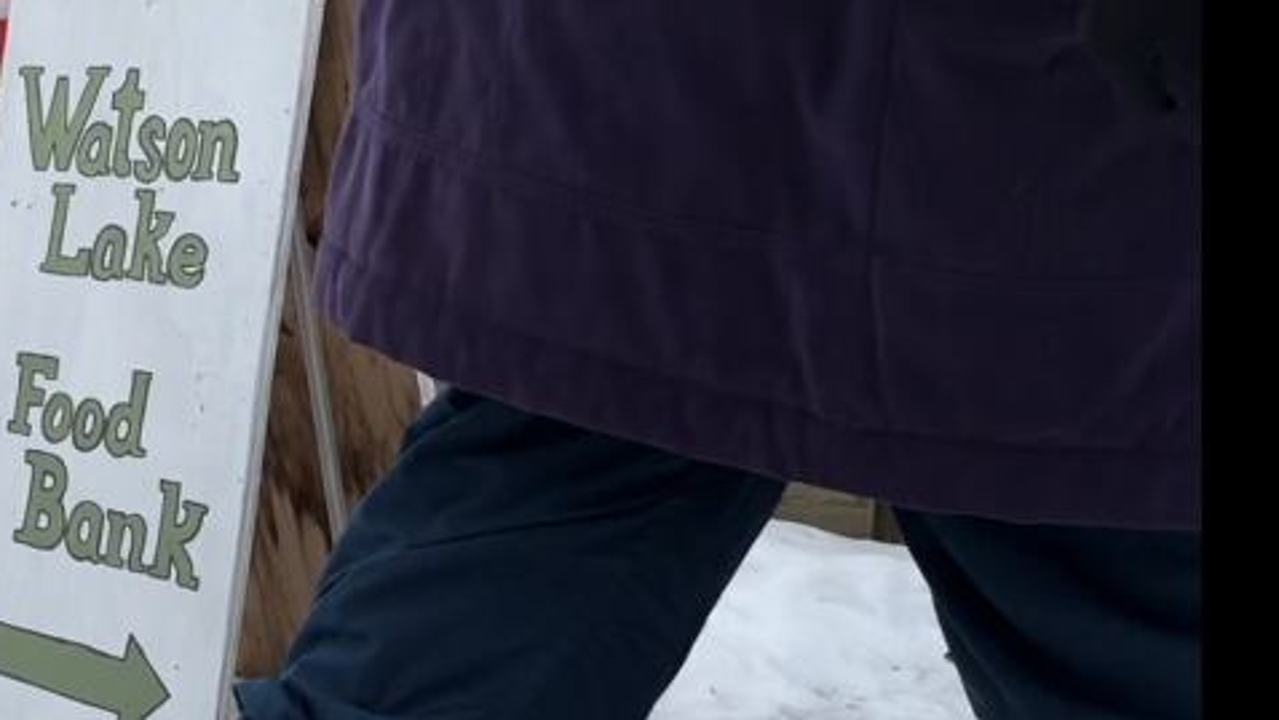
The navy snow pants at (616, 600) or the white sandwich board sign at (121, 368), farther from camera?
white sandwich board sign
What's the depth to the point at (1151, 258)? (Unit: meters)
2.88
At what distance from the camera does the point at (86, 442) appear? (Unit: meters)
4.10
